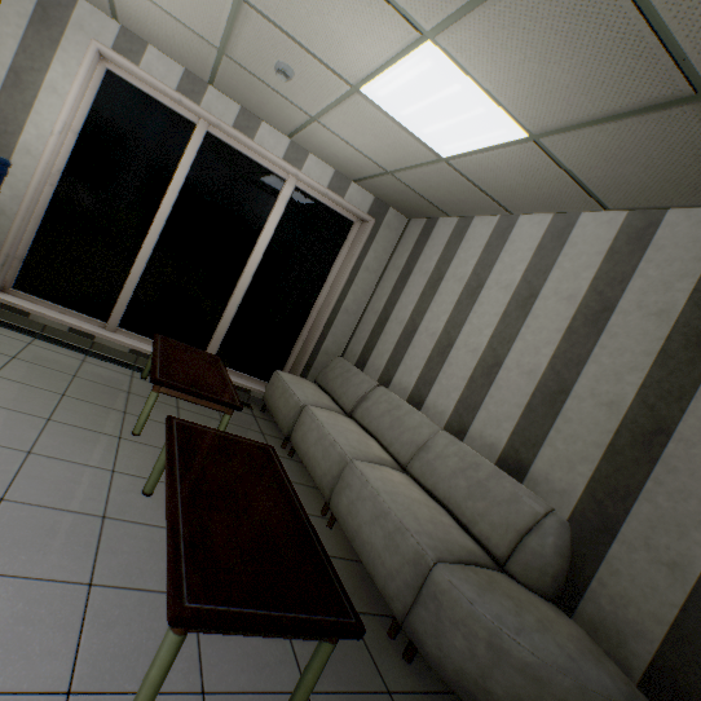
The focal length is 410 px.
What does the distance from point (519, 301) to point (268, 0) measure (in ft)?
9.79

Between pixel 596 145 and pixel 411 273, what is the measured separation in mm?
2831

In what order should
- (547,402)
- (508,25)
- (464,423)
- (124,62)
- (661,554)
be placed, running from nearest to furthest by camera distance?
(508,25), (661,554), (547,402), (464,423), (124,62)

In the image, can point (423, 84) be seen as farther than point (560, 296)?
No

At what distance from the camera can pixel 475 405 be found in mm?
3722

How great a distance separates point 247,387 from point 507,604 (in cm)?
401

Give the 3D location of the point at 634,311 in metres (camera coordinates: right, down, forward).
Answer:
(1.93, -0.27, 2.90)

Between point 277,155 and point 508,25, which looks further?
point 277,155

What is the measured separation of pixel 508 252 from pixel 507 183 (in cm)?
70

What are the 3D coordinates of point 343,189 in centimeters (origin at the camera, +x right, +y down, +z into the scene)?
(-10, -214, 544)

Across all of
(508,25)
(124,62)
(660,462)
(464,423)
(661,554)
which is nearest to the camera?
(508,25)

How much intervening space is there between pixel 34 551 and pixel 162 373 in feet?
5.61

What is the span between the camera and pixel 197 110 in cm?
449

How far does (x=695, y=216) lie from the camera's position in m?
2.80

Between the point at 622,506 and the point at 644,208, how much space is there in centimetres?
209

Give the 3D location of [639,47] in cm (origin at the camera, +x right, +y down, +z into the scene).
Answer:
(129, -136, 187)

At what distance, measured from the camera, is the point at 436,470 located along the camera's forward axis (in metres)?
3.53

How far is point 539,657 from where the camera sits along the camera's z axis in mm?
2082

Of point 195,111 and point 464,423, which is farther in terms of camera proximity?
point 195,111

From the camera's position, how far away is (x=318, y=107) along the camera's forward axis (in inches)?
151

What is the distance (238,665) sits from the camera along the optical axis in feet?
6.23

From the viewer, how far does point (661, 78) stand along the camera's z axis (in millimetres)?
1975

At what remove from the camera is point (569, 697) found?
2.03m
